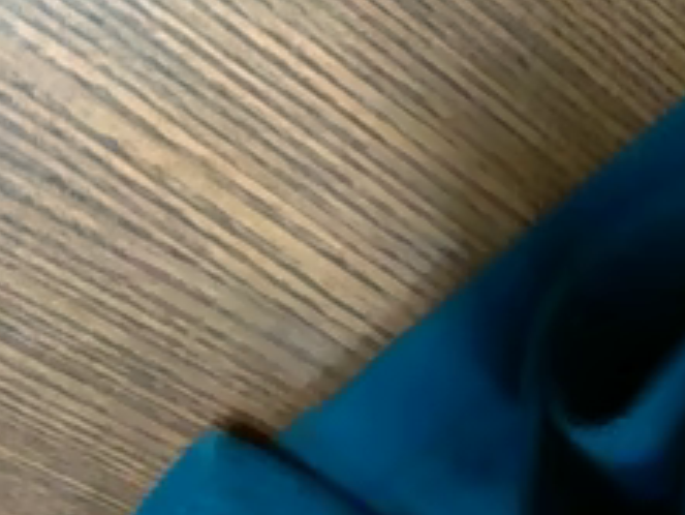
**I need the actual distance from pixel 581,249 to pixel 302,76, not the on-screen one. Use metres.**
0.051 m.

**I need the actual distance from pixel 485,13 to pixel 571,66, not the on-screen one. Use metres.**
0.016 m.

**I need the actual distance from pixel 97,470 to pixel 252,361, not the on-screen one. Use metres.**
0.032 m.

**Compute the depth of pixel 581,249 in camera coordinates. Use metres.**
0.157 m.

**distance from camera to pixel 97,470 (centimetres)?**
17.9 cm.

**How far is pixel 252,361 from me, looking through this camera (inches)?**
6.8 in.

